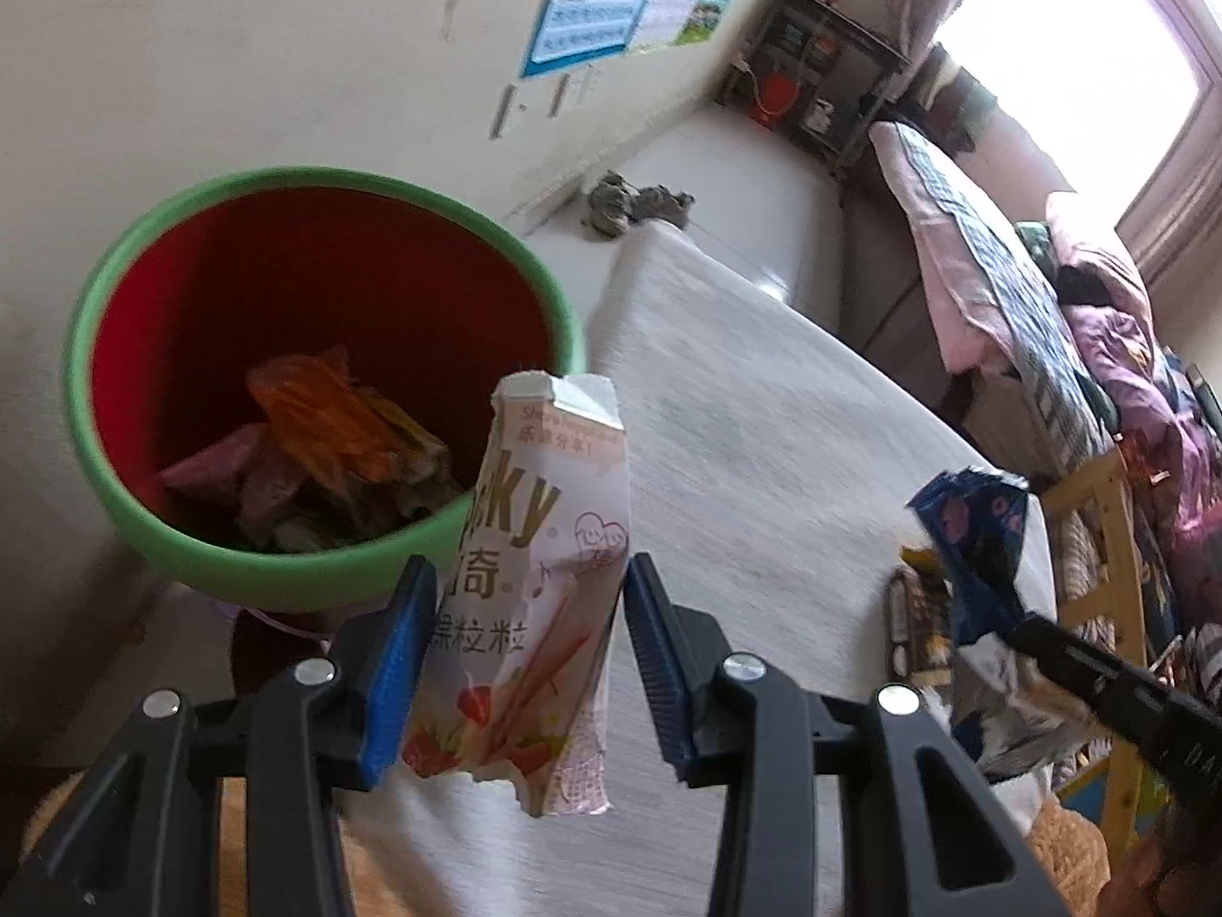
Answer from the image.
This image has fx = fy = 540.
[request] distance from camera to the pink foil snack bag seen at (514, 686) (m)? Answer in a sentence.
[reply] The distance from the camera to the pink foil snack bag seen at (514, 686) is 0.100 metres.
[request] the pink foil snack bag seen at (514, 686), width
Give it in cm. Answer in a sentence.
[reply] The pink foil snack bag seen at (514, 686) is approximately 3.6 centimetres in width.
